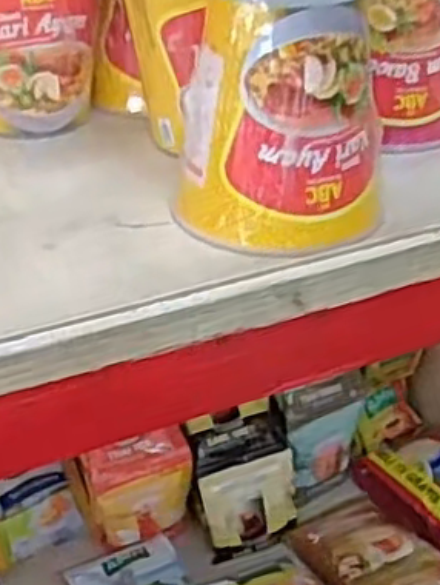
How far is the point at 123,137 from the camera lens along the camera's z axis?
54.4cm

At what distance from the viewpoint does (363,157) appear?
1.438 ft

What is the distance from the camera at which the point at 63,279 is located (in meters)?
0.414

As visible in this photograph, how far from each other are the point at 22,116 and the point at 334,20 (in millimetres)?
208

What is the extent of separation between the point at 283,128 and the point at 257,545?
0.458 meters

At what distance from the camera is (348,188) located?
437 mm

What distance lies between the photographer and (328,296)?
0.416m

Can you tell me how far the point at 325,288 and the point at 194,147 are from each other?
91 mm

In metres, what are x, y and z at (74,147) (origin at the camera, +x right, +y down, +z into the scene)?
(-0.082, -0.081, 0.537)

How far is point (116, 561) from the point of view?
2.402 ft

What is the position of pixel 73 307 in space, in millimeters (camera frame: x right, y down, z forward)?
(-63, 7, 398)

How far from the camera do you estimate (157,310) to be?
38.2 centimetres

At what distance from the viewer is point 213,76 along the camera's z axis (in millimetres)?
421

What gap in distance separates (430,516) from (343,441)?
0.101 metres

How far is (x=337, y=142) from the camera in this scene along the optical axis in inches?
16.65

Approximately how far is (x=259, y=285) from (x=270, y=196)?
1.80 inches

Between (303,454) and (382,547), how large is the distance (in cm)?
10.6
